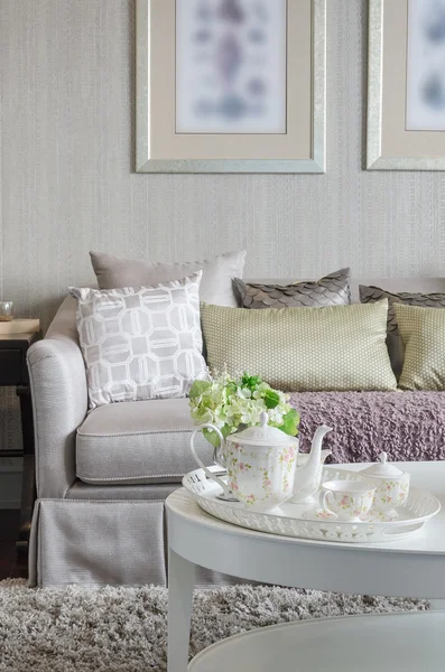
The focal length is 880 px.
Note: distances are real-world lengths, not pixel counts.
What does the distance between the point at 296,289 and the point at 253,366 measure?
1.36ft

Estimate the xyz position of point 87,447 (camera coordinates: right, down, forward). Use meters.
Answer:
(-0.38, 0.31, 2.46)

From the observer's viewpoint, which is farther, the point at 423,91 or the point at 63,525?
the point at 423,91

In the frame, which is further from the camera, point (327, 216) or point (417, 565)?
point (327, 216)

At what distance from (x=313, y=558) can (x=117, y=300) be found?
1739mm

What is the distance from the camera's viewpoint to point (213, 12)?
3.56 metres

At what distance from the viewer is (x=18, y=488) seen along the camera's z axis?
11.9 ft

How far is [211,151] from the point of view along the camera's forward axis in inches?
142

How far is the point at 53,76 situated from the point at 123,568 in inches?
81.0

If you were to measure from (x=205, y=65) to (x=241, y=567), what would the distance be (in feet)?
8.67

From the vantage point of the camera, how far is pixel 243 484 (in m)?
1.51

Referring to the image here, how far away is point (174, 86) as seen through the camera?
3584 mm

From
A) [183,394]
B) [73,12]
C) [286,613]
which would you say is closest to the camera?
[286,613]

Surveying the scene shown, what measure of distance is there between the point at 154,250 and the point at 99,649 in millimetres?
1942

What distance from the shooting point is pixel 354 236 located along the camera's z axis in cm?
367

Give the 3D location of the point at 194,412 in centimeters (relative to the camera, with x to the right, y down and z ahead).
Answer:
(-5, 14, 166)

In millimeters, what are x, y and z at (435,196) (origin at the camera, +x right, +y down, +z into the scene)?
(893, -585, 3688)

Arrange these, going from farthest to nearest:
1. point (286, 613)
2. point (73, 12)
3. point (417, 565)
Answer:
point (73, 12) > point (286, 613) > point (417, 565)

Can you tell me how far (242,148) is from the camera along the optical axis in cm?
361

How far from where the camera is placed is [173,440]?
8.11 ft

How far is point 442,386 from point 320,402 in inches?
22.5

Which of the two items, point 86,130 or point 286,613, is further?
point 86,130

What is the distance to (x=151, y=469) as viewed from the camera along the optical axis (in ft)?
8.10
